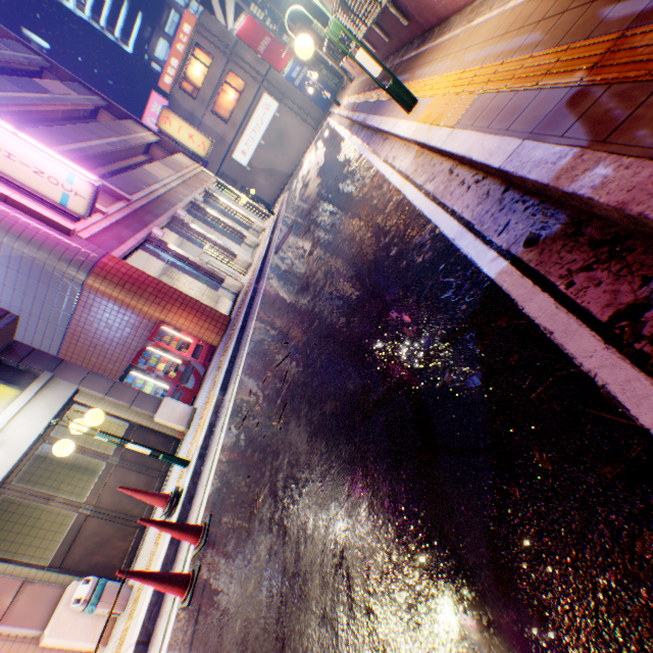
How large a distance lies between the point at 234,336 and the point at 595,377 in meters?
9.18

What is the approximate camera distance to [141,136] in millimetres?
19469

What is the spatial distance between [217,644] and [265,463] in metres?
1.55

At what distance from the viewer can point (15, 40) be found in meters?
18.3

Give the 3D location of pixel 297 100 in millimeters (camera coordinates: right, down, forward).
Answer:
(-2551, -19825, 28641)

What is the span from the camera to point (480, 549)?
1461 millimetres

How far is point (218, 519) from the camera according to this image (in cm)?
423

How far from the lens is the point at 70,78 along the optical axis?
19.3 m

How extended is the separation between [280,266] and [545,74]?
8356mm

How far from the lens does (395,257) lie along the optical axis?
143 inches

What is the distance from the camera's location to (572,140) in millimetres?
1914

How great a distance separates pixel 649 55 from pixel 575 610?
8.62 ft

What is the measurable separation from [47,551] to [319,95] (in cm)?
3457

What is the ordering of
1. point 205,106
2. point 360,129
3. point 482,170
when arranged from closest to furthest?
point 482,170 < point 360,129 < point 205,106

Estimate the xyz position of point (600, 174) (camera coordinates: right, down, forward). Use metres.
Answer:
(1.37, -0.76, 1.63)

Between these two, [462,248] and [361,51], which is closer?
[462,248]

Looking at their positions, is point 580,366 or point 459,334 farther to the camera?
point 459,334

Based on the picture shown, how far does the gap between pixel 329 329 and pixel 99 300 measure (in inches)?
388

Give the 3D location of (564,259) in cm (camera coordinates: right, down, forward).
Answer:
(132, -37, 180)

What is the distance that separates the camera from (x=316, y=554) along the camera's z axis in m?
2.34

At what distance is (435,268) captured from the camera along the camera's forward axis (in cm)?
286

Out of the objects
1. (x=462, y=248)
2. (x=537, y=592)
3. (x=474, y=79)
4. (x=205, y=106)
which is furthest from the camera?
(x=205, y=106)

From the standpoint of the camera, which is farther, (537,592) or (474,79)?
(474,79)
